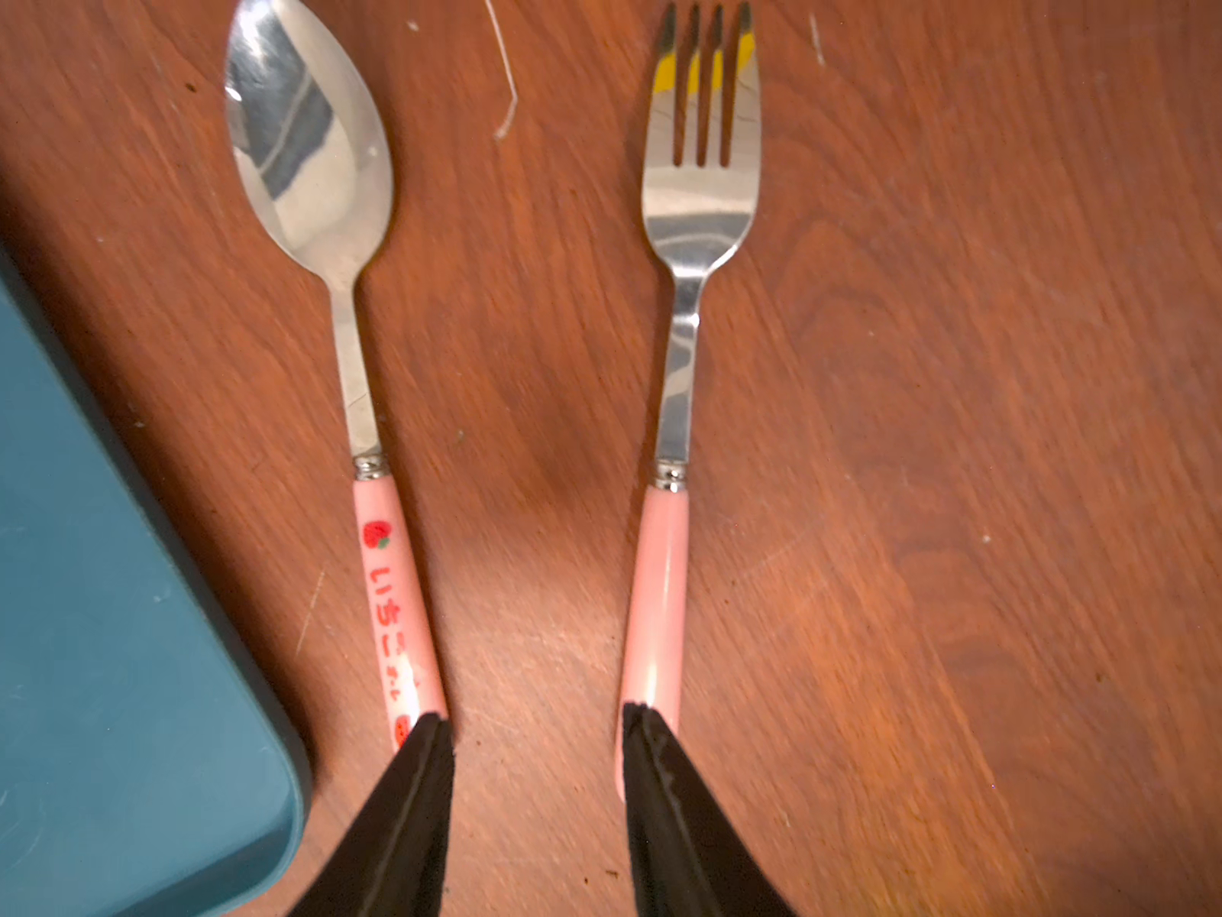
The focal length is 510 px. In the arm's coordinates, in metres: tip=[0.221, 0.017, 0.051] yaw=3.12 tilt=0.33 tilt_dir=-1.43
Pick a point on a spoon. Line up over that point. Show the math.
Spoon: pixel (310, 147)
Going straight down, the gripper lands at: (556, 632)
Gap right in the picture ≈ -0.053 m
Gap up in the picture ≈ 0.108 m
Picture right, in the arm's axes = (cos(yaw), sin(yaw)) = (cos(3.12), sin(3.12)) = (-1.000, 0.022)
Picture up, in the arm's axes = (-sin(yaw), cos(yaw)) = (-0.022, -1.000)
Move = gap right × picture right + gap up × picture up = -0.053 × (-1.000, 0.022) + 0.108 × (-0.022, -1.000) = (0.051, -0.109) m
Target = tip + move = (0.221, 0.017) + (0.051, -0.109) = (0.272, -0.092) m
Distance to move = √(0.051² + (-0.109)²) = 0.120 m
Lined up before moving (within 0.02 m)? 0.120 ≥ 0.02, so no
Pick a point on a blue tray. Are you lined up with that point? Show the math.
Blue tray: pixel (71, 766)
Going straight down, the gripper lands at: (556, 632)
Gap right in the picture ≈ -0.140 m
Gap up in the picture ≈ -0.043 m
Picture right, in the arm's axes = (cos(yaw), sin(yaw)) = (cos(3.12), sin(3.12)) = (-1.000, 0.022)
Picture up, in the arm's axes = (-sin(yaw), cos(yaw)) = (-0.022, -1.000)
Move = gap right × picture right + gap up × picture up = -0.140 × (-1.000, 0.022) + (-0.043) × (-0.022, -1.000) = (0.141, 0.040) m
Target = tip + move = (0.221, 0.017) + (0.141, 0.040) = (0.362, 0.057) m
Distance to move = √(0.141² + 0.040²) = 0.147 m
Lined up (within 0.02 m)? 0.147 ≥ 0.02, so no
